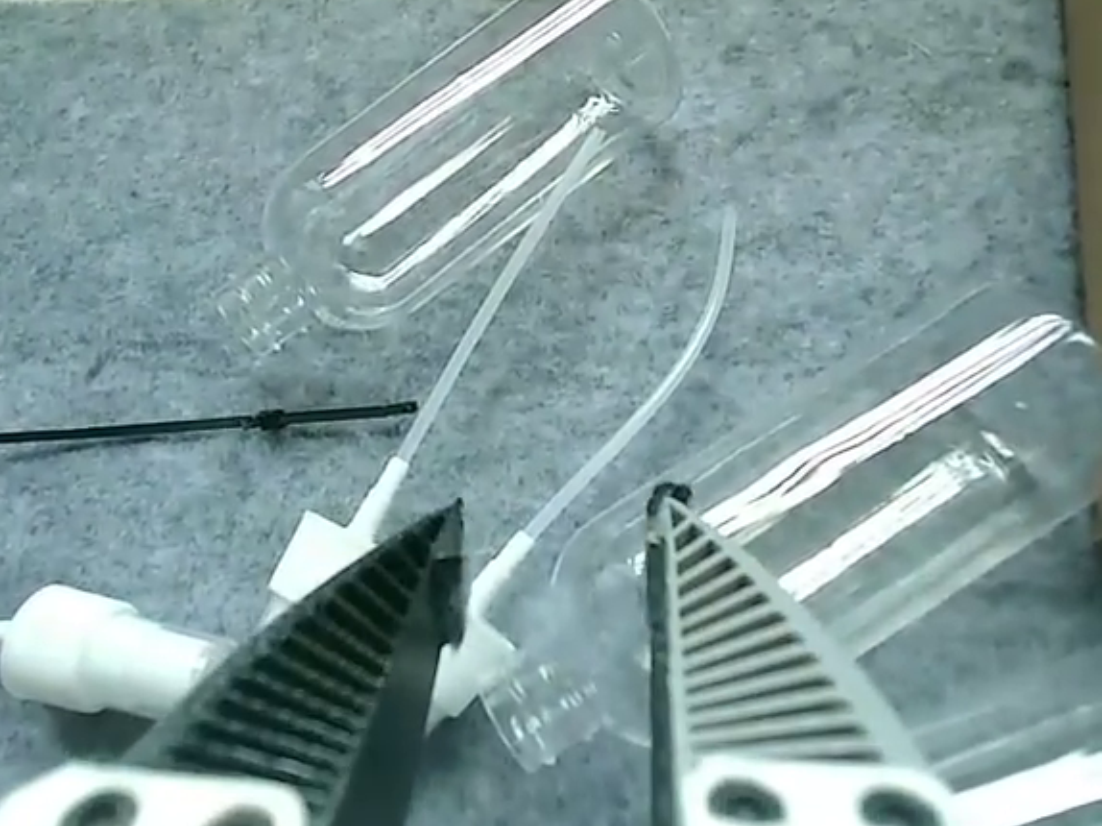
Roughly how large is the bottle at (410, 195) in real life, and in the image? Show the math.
Physical size ≈ 13.6 cm
Edges: (231, 328), (656, 14)
Size in the image = √((656 − 231)² + (328 − 14)²) = 528 px
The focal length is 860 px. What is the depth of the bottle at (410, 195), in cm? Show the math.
Distance from the camera = focal length × physical size / size in the image = 860 × 13.6 / 528 = 22.2 cm
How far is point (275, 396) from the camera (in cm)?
20.1
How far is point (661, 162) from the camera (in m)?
0.208
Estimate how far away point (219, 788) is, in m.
0.076
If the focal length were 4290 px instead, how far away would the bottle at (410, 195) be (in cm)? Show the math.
Distance from the camera = focal length × physical size / size in the image = 4290 × 13.6 / 528 = 110.5 cm
